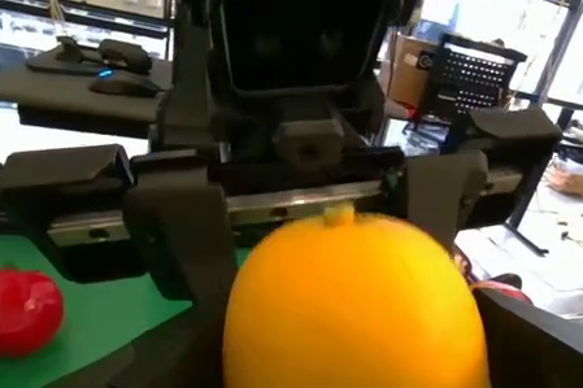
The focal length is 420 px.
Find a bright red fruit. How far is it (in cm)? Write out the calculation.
Position in the image: (7, 303)
Endpoints: (5, 269), (5, 356)
Size in pixels = 356 - 269 = 87 px
Real size ≈ 6.2 cm
Depth = focal length * real size / size in pixels = 420 * 6.2 / 87 = 29.9 cm
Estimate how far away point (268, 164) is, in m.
0.142
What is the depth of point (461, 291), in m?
0.078
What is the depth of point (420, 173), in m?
0.129
